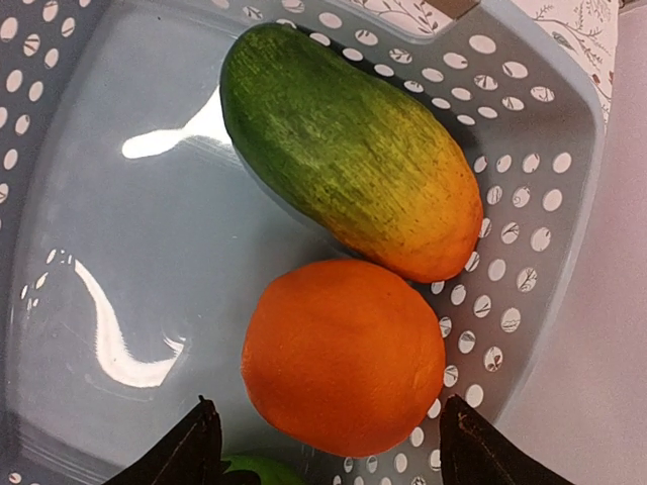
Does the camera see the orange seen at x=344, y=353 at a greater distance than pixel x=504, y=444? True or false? true
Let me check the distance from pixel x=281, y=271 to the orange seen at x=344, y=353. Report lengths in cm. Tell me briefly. Straight-line distance, pixel x=281, y=271 to the orange seen at x=344, y=353: 7 centimeters.
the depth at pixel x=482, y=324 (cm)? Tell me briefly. Seen from the camera, pixel x=482, y=324 lies at a depth of 12 centimeters.
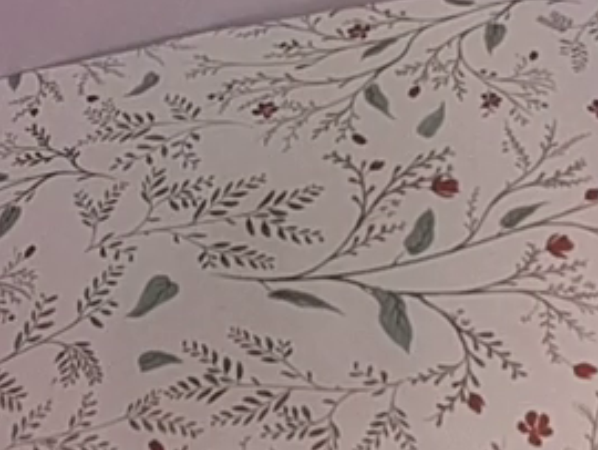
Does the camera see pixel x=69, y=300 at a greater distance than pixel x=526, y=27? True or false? false
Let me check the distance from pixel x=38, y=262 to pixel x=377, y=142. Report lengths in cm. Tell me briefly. Straight-line distance, pixel x=38, y=262 to pixel x=377, y=142: 21 centimeters.
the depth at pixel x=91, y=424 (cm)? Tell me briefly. Seen from the camera, pixel x=91, y=424 lies at a depth of 37 centimeters.
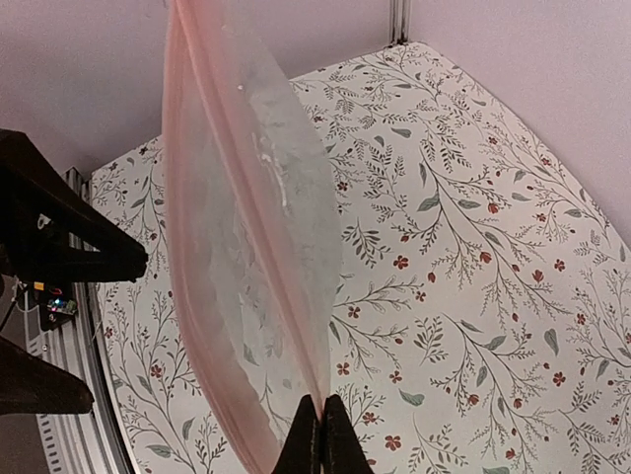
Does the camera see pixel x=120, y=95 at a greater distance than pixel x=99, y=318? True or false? true
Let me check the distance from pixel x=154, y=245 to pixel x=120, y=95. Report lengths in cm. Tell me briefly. Straight-line distance, pixel x=154, y=245 to pixel x=120, y=95: 29 centimeters.
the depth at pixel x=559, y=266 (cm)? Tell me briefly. Seen from the camera, pixel x=559, y=266 lies at a depth of 35 centimeters.
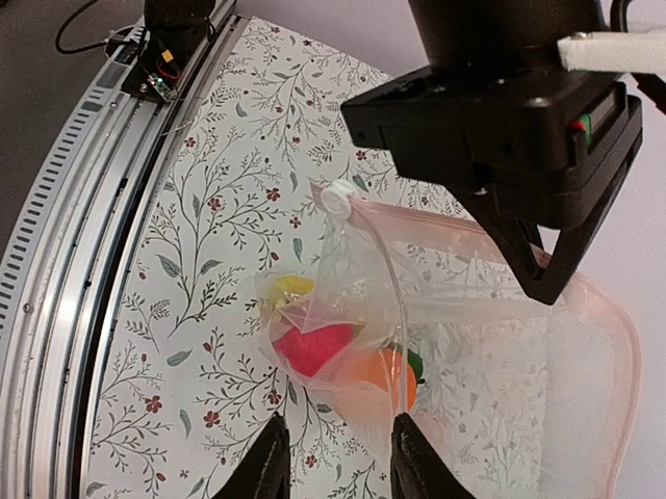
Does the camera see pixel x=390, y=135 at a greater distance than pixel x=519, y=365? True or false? false
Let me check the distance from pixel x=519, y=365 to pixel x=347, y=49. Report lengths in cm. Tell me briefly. Straight-line distance, pixel x=519, y=365 to pixel x=347, y=49: 69 centimeters.
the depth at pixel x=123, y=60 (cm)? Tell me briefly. Seen from the camera, pixel x=123, y=60 lies at a depth of 40 centimeters.
